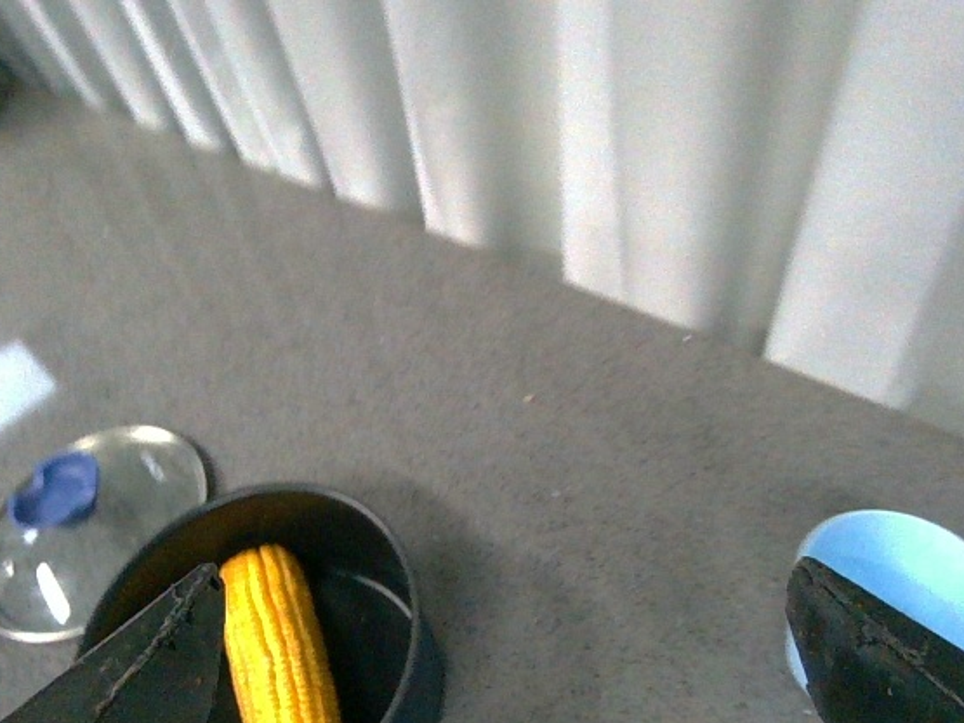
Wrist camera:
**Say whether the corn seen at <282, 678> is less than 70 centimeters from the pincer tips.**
Yes

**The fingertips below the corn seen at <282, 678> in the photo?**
No

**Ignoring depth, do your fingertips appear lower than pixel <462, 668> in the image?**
No

